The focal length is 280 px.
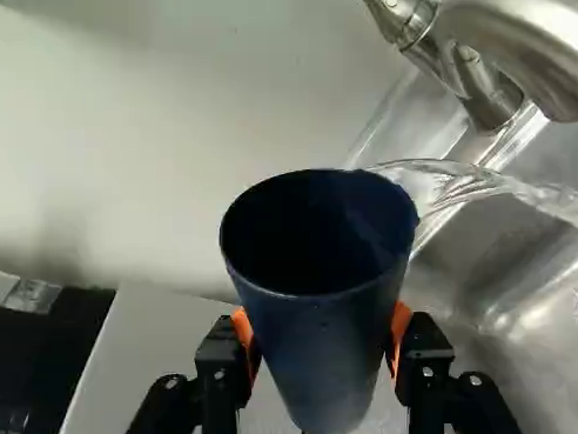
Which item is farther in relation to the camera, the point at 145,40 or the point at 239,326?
the point at 145,40

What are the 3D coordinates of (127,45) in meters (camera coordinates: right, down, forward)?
(-0.180, -0.191, 0.360)

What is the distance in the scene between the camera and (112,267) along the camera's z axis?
53.2 centimetres

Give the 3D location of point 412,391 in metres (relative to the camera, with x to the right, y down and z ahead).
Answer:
(0.051, 0.072, 0.104)

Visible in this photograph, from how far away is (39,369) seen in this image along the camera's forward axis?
0.335 m

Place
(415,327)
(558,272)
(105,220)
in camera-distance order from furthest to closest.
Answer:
(105,220)
(558,272)
(415,327)

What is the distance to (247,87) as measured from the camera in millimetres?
394

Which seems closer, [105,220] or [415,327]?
[415,327]

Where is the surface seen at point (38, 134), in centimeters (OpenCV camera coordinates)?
(-31.5, -10.1, 40.2)

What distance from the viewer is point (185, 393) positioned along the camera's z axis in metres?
0.116

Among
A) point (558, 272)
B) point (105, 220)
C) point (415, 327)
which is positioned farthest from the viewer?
point (105, 220)

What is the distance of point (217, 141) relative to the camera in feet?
1.402

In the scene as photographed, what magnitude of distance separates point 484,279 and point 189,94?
0.490 m

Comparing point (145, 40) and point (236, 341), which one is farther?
point (145, 40)

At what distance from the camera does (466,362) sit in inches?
13.35

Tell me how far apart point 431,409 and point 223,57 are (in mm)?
406

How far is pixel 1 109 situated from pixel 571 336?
2.565 feet

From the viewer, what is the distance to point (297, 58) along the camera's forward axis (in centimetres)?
37.9

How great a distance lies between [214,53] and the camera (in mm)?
371

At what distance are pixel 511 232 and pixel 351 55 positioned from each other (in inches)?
12.49

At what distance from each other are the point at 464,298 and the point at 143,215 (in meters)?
0.524

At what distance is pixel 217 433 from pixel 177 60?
1.290ft

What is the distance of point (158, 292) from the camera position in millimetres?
473
